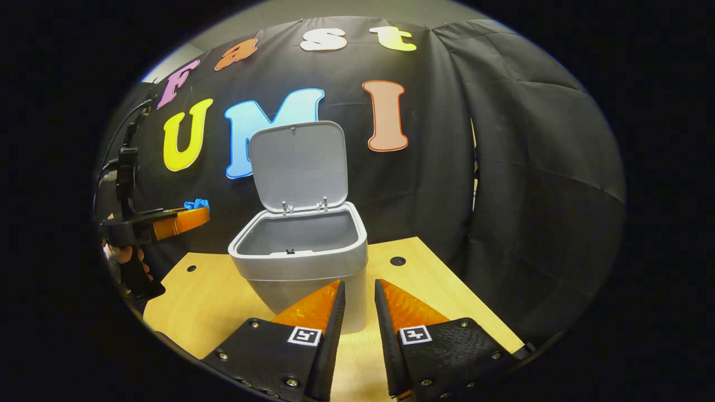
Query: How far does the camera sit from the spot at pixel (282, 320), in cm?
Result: It's 7.5 cm away.
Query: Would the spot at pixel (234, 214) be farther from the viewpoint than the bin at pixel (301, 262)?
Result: Yes.
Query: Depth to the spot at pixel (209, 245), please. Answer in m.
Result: Depth: 0.557 m.
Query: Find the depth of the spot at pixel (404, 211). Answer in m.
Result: 0.677 m from the camera.
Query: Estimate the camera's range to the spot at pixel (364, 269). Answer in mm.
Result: 234 mm or so.
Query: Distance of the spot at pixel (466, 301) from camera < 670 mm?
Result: Yes.
